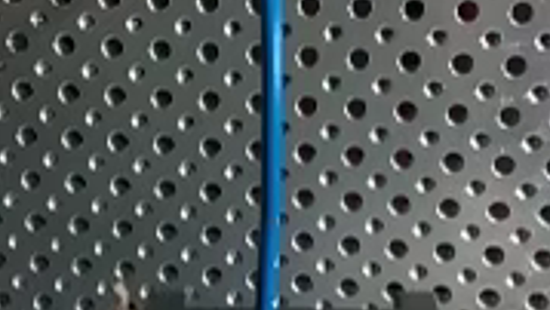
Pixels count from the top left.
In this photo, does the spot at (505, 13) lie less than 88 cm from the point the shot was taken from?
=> yes
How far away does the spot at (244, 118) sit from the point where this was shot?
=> 38.1 cm
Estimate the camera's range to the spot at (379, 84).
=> 37.0 cm
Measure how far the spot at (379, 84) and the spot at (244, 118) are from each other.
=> 5.7 cm
